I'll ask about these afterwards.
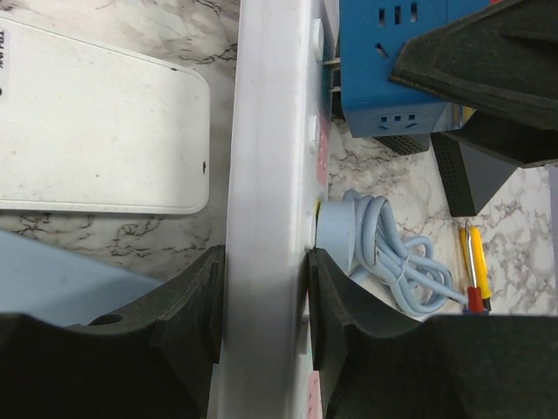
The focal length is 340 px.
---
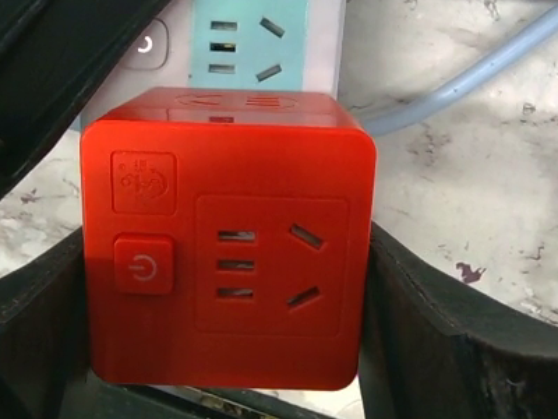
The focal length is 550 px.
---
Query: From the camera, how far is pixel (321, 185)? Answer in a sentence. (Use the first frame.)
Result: I'd estimate 166 millimetres.
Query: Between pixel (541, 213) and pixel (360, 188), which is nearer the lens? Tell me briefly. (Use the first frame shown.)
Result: Pixel (360, 188).
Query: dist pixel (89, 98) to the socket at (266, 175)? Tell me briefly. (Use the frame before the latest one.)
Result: ~77 millimetres
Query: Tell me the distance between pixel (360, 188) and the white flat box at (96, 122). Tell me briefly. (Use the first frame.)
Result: Around 192 millimetres, point to point.
